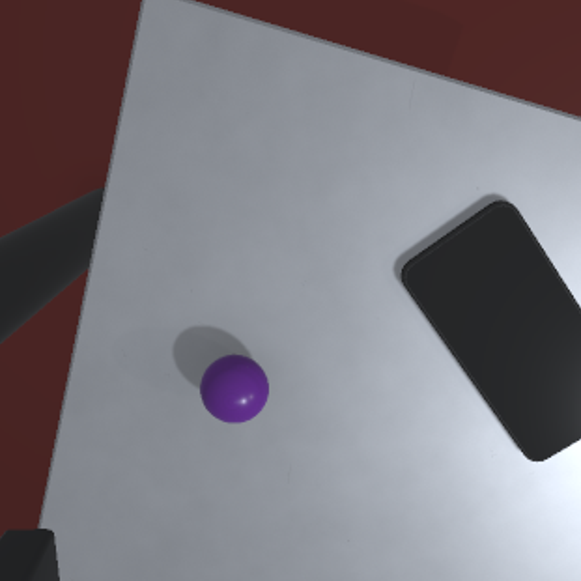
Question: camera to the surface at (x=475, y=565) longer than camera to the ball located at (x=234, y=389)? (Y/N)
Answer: Y

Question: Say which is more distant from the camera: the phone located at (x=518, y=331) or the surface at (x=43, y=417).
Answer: Probably the surface at (x=43, y=417).

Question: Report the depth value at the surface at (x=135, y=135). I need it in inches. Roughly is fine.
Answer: I'd estimate 17 in.

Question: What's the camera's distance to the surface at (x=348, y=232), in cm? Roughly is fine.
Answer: Roughly 44 cm from the viewpoint.

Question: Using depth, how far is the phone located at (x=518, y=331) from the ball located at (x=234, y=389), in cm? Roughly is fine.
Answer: Close to 16 cm.

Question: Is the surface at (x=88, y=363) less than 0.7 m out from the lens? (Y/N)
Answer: Y

